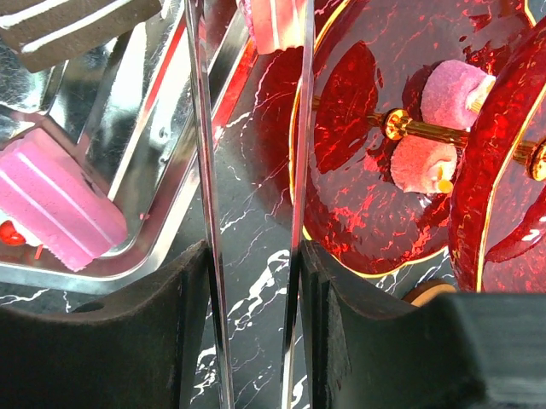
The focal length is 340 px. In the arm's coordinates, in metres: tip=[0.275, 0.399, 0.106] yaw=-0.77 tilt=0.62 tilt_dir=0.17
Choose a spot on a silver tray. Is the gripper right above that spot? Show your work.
Silver tray: pixel (114, 104)
Spot straight below the gripper: (207, 187)
Error right in the picture: about -0.049 m
Error up in the picture: about 0.054 m
Picture right, in the arm's axes = (cos(yaw), sin(yaw)) = (cos(-0.77), sin(-0.77)) = (0.718, -0.696)
Picture up, in the arm's axes = (-sin(yaw), cos(yaw)) = (0.696, 0.718)
Move = error right * picture right + error up * picture up = -0.049 * (0.718, -0.696) + 0.054 * (0.696, 0.718) = (0.002, 0.073) m
Target = tip + move = (0.275, 0.399) + (0.002, 0.073) = (0.277, 0.472) m
Distance to move = sqrt(0.002^2 + 0.073^2) = 0.073 m
Lined up (within 0.02 m)? 0.073 >= 0.02, so no
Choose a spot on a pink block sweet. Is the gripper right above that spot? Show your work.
Pink block sweet: pixel (49, 196)
Spot straight below the gripper: (207, 187)
Error right in the picture: about -0.082 m
Error up in the picture: about 0.016 m, ignoring height (the point only appears below the landing spot because of the viewpoint)
Picture right, in the arm's axes = (cos(yaw), sin(yaw)) = (cos(-0.77), sin(-0.77)) = (0.718, -0.696)
Picture up, in the arm's axes = (-sin(yaw), cos(yaw)) = (0.696, 0.718)
Move = error right * picture right + error up * picture up = -0.082 * (0.718, -0.696) + 0.016 * (0.696, 0.718) = (-0.048, 0.069) m
Target = tip + move = (0.275, 0.399) + (-0.048, 0.069) = (0.227, 0.468) m
Distance to move = sqrt((-0.048)^2 + 0.069^2) = 0.084 m
Lined up (within 0.02 m)? 0.084 >= 0.02, so no
